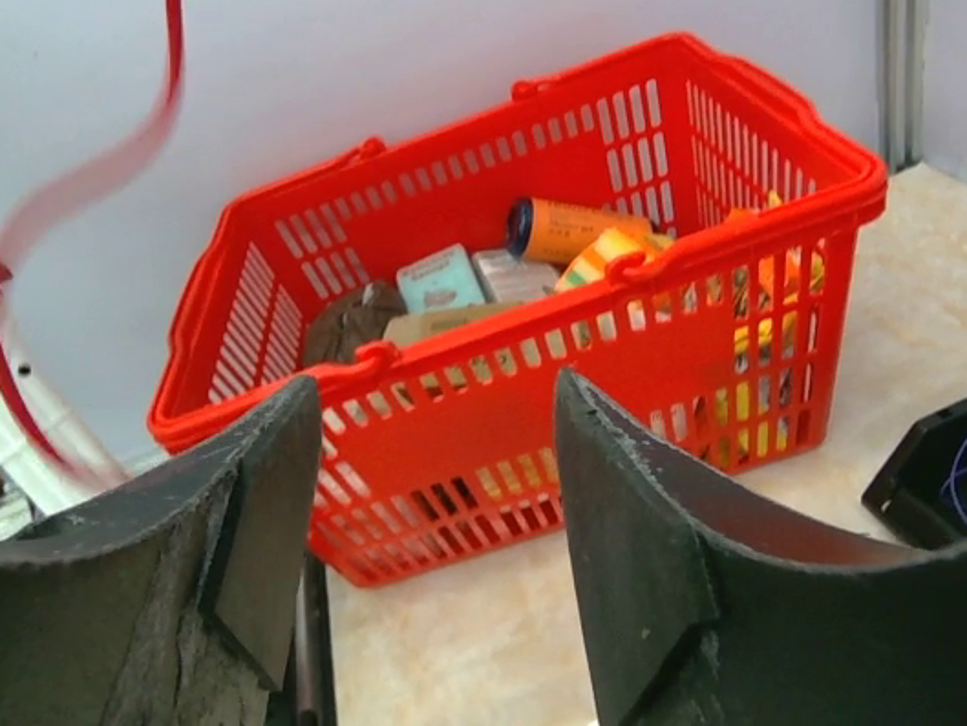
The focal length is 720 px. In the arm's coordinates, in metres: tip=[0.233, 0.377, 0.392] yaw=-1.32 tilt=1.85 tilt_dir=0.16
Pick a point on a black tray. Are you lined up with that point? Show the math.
Black tray: pixel (909, 492)
Where the gripper would land if lowered straight down: below the picture
Gap right in the picture: about 0.202 m
Gap up in the picture: about 0.186 m
Picture right, in the arm's axes = (cos(yaw), sin(yaw)) = (cos(-1.32), sin(-1.32)) = (0.248, -0.969)
Picture up, in the arm's axes = (-sin(yaw), cos(yaw)) = (0.969, 0.248)
Move = gap right * picture right + gap up * picture up = 0.202 * (0.248, -0.969) + 0.186 * (0.969, 0.248) = (0.230, -0.150) m
New position = tip + move = (0.233, 0.377) + (0.230, -0.150) = (0.463, 0.227) m
Distance to move = sqrt(0.230^2 + (-0.150)^2) = 0.275 m
Lined up (within 0.02 m)? 0.275 >= 0.02, so no
